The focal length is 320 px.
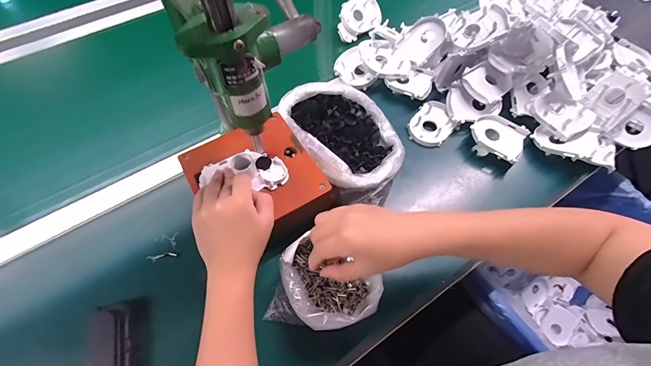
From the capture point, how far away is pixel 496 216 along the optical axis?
12.98 inches

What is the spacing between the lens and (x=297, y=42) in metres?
0.310

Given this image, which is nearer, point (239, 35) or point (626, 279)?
point (239, 35)

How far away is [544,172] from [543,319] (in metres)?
0.424

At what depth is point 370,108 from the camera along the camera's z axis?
1.690 feet

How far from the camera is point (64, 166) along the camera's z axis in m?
0.508

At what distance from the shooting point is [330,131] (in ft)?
1.626

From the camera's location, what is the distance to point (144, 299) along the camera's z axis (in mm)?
388

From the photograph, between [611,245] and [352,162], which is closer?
[611,245]

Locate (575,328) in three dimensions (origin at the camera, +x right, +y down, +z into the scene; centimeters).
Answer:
(54.4, 31.6, 69.1)

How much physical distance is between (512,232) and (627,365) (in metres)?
0.123

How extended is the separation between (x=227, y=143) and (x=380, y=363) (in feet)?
1.619

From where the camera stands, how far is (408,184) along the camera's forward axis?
481 mm

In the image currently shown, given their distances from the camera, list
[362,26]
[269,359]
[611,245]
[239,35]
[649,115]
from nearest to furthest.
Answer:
[239,35] → [611,245] → [269,359] → [649,115] → [362,26]

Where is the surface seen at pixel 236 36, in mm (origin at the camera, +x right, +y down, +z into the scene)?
(-67, -110, 238)

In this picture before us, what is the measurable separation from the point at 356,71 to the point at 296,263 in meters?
0.368

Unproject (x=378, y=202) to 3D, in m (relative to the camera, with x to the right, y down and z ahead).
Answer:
(0.073, 0.027, 0.437)

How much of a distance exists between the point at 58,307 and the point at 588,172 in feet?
2.433

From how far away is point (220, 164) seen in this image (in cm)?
40.9

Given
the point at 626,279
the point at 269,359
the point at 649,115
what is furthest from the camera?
the point at 649,115

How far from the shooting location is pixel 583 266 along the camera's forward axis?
1.034 feet

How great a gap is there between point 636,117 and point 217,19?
598 mm

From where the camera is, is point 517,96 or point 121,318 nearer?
point 121,318
